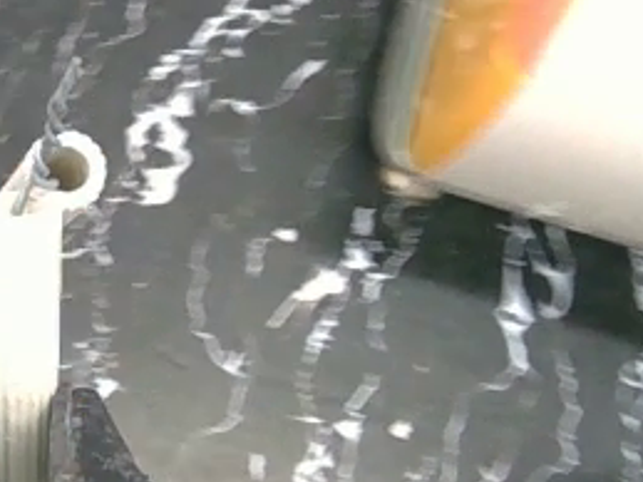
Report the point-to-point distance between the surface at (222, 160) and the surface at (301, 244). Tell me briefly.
Straight-line distance, the surface at (222, 160) to the surface at (301, 244): 1.9in.
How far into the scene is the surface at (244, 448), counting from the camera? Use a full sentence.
The depth of the surface at (244, 448) is 16.8in.
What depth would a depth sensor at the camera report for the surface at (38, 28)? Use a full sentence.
The z-distance from the camera to the surface at (38, 28) is 17.9in.
